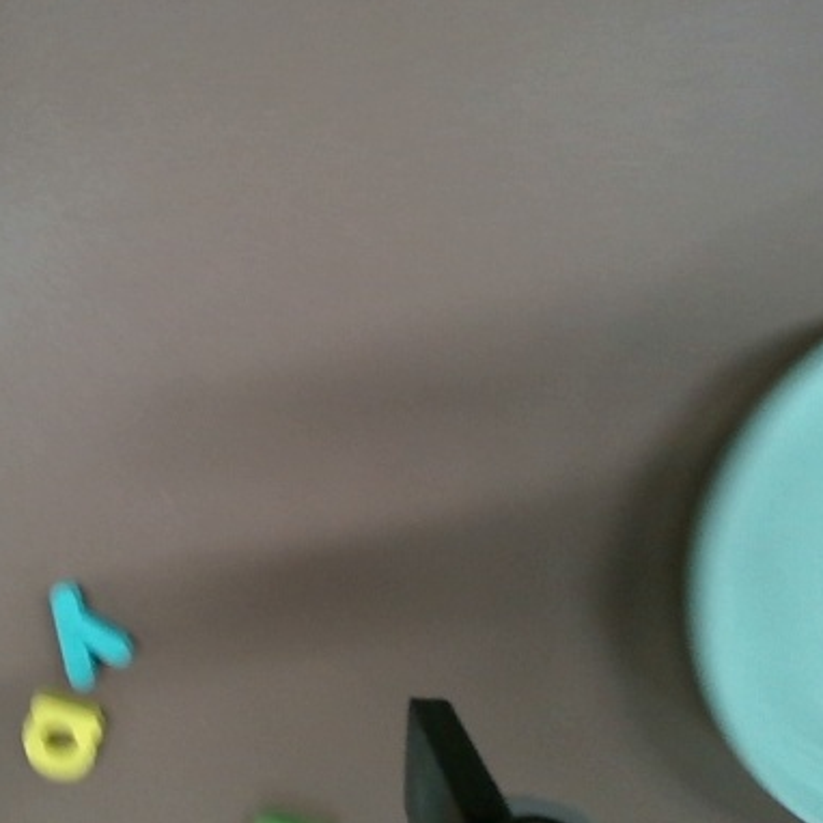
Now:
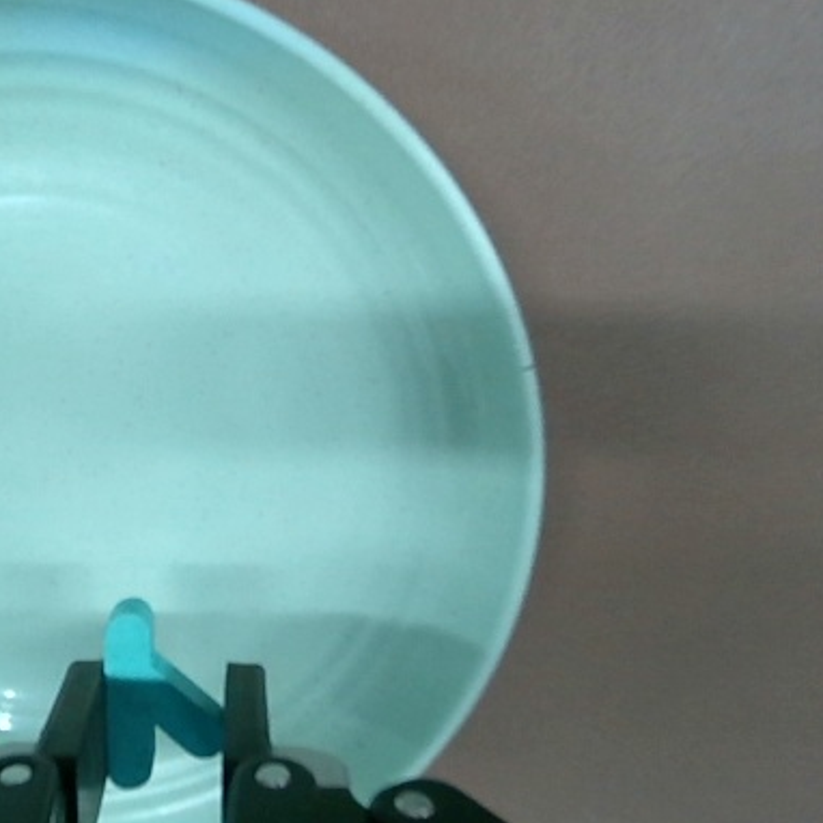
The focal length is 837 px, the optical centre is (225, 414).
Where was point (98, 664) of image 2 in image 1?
on the gripper
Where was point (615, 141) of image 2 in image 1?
out of view
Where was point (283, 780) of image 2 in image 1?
on the gripper
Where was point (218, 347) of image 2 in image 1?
out of view
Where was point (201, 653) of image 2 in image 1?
out of view
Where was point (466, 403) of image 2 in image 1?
out of view
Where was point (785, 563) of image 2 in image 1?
out of view
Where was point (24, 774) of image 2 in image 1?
on the gripper
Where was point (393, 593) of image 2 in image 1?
out of view
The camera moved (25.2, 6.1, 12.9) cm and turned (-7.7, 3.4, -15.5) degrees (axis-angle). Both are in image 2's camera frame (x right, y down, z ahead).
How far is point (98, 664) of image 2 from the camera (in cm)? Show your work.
Match in image 1: it moves with the camera, so can't triangulate
Depth ≈ 15.7 cm
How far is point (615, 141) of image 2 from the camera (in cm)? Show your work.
Match in image 1: out of view, so can't triangulate
Depth ≈ 16.8 cm
